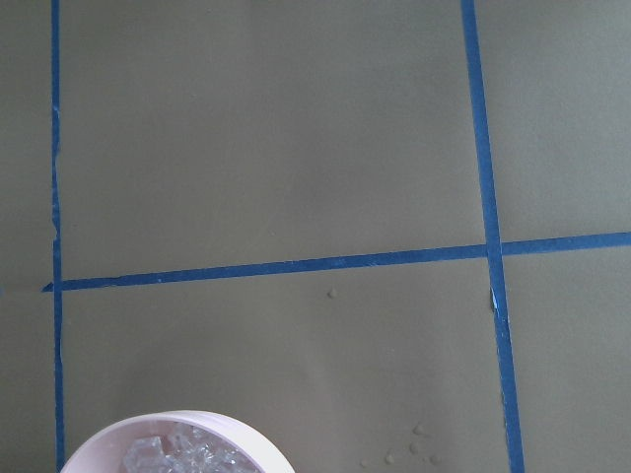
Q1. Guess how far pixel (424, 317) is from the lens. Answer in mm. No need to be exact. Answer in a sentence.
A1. I'd say 357 mm.

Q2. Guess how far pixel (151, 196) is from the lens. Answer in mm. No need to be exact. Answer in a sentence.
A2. I'd say 427 mm.

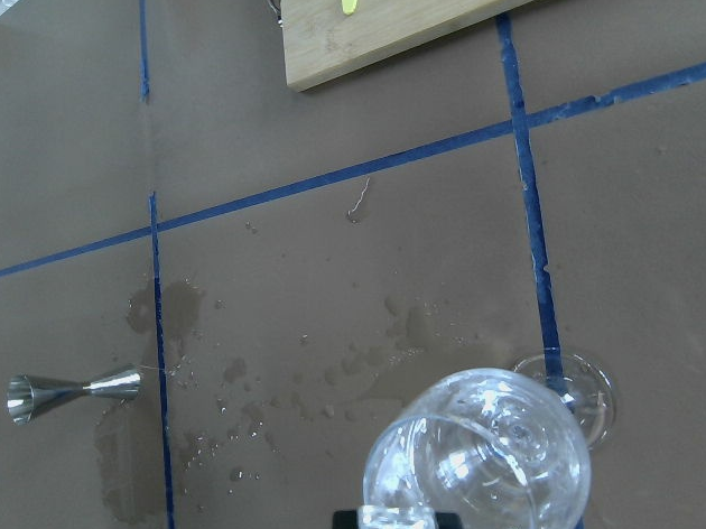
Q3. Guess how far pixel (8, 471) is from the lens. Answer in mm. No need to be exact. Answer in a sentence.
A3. I'd say 719 mm.

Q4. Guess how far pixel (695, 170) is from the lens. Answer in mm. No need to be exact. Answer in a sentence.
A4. I'd say 306 mm.

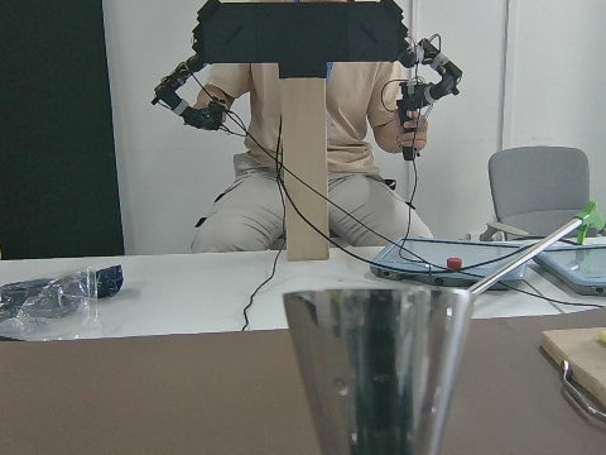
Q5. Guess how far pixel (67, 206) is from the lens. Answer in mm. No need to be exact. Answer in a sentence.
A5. I'd say 2407 mm.

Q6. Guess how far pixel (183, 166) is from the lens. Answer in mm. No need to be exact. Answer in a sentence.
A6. I'd say 2503 mm.

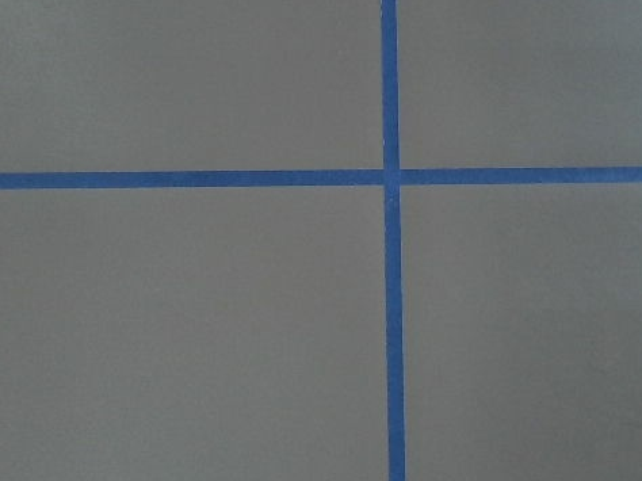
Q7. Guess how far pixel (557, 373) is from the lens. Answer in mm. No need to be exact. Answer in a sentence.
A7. I'd say 378 mm.

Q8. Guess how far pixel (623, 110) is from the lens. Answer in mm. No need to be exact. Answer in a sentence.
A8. I'd say 384 mm.

